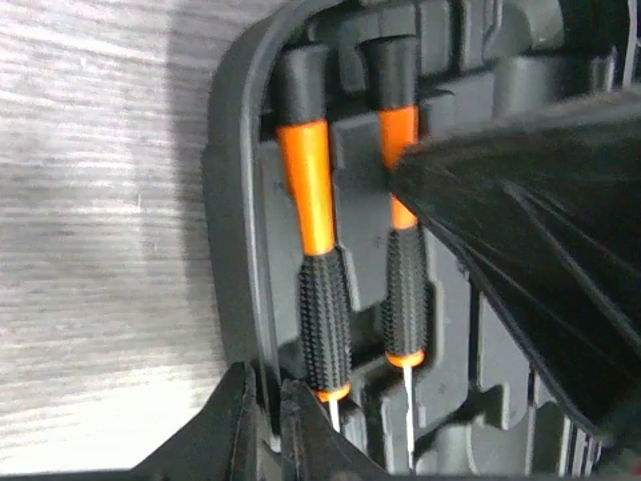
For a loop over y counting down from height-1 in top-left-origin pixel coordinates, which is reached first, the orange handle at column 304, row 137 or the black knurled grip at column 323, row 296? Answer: the black knurled grip
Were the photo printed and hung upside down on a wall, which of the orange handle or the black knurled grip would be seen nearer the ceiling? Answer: the black knurled grip
